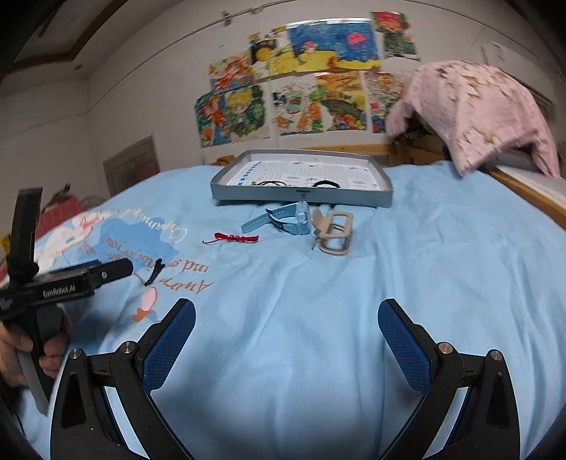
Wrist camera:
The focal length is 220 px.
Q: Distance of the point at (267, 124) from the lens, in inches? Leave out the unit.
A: 46.5
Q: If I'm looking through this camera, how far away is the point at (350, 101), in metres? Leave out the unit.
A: 1.005
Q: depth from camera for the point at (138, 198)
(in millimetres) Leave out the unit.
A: 453
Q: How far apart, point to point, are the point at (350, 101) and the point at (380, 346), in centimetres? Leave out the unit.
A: 125.1
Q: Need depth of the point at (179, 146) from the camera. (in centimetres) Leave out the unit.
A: 138.0
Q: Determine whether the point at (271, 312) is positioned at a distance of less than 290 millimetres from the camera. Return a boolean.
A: True
